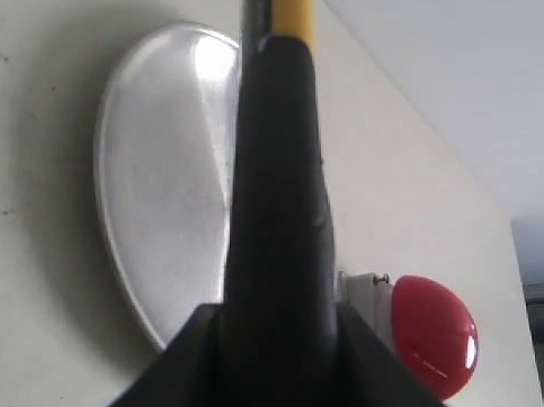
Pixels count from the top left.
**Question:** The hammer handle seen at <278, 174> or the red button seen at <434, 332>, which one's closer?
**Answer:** Of the red button seen at <434, 332> and the hammer handle seen at <278, 174>, the camera is closer to the hammer handle.

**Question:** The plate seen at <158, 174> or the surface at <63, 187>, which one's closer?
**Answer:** Of the surface at <63, 187> and the plate seen at <158, 174>, the camera is closer to the surface at <63, 187>.

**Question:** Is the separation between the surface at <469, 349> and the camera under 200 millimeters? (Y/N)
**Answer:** N

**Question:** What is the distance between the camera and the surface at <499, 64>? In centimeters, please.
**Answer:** Measured from the camera, the surface at <499, 64> is 61.9 centimeters away.

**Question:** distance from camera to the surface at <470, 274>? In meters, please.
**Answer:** The depth of the surface at <470, 274> is 0.730 meters.

